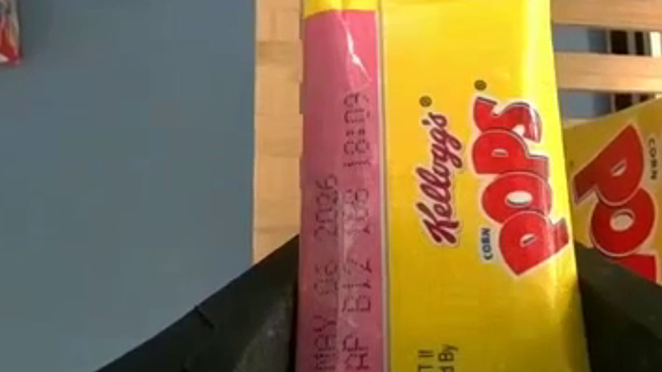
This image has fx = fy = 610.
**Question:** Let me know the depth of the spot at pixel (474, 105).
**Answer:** About 0.087 meters.

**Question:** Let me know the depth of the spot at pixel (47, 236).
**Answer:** About 0.371 meters.

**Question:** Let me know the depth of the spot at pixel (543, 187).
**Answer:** About 0.084 meters.

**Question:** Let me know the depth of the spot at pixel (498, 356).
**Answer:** About 0.079 meters.

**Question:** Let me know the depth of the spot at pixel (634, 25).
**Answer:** About 0.240 meters.

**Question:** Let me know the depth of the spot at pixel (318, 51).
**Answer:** About 0.091 meters.

